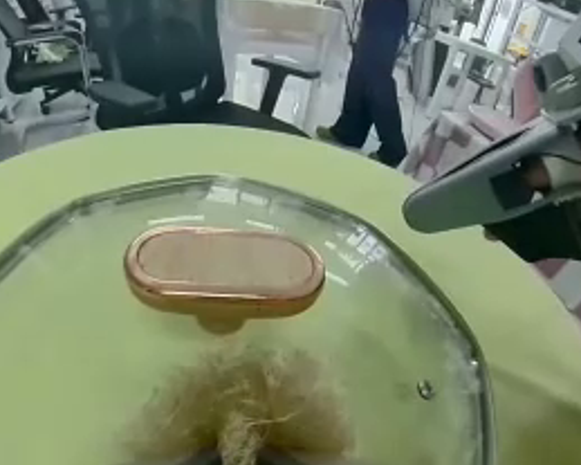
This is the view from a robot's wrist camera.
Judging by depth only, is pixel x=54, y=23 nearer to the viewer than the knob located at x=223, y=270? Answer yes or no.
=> no
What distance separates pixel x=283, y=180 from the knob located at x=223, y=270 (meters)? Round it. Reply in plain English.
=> The knob located at x=223, y=270 lies at a distance from pixel x=283, y=180 of about 0.21 meters.
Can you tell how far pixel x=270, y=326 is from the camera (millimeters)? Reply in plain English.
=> The range from the camera to pixel x=270, y=326 is 187 millimeters.
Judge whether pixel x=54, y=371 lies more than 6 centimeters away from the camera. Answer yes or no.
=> yes
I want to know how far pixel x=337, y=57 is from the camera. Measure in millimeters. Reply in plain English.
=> Measured from the camera, pixel x=337, y=57 is 1777 millimeters away.
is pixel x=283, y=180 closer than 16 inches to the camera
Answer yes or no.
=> yes
